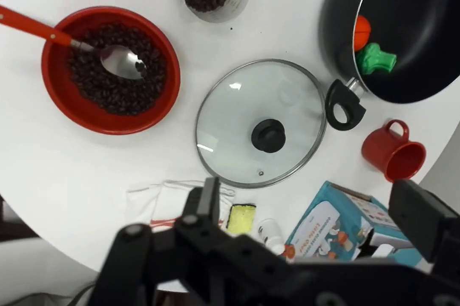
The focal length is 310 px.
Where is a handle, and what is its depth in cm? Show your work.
Pixel: (341, 96)
Edge pixels: (327, 93), (357, 124)
Span in pixels = √((357 − 327)² + (124 − 93)²) = 43 px
True span ≈ 6.8 cm
Depth = focal length × true span ÷ span in pixels = 310 × 6.8 ÷ 43 = 49.0 cm
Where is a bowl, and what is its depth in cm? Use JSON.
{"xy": [80, 109], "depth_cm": 42.3}
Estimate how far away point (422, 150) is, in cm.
59.4
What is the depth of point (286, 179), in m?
0.634
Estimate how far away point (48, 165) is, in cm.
47.9
